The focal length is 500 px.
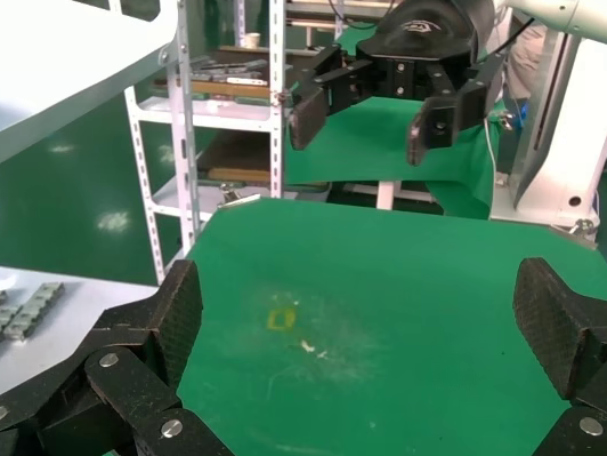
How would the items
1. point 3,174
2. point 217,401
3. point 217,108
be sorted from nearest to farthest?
point 217,401 → point 217,108 → point 3,174

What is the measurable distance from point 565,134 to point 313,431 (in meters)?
1.782

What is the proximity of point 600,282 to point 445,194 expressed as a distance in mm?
831

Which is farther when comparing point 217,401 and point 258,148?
point 258,148

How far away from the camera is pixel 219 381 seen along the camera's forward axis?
0.514 meters

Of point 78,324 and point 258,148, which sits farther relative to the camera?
point 258,148

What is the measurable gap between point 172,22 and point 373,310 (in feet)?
1.381

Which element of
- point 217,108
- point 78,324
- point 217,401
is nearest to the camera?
point 217,401

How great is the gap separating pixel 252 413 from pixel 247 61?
58.61 inches

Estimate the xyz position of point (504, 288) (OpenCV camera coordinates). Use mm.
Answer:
(275, 83, 665)

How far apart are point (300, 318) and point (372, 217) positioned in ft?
0.893

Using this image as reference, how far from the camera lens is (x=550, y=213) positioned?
2.011m

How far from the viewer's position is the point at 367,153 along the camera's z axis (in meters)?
1.435

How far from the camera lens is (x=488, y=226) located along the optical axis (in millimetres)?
806

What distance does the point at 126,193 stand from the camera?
2.601m

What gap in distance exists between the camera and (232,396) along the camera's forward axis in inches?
19.67

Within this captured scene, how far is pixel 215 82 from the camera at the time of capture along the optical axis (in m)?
1.581

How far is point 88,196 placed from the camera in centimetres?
256.9

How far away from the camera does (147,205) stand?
176.5 centimetres

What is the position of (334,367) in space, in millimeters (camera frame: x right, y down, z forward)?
(35, 152, 536)

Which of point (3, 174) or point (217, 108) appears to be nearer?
point (217, 108)

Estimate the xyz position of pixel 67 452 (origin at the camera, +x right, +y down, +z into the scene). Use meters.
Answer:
(-0.047, 0.045, 0.100)

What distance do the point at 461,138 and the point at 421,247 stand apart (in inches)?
28.96
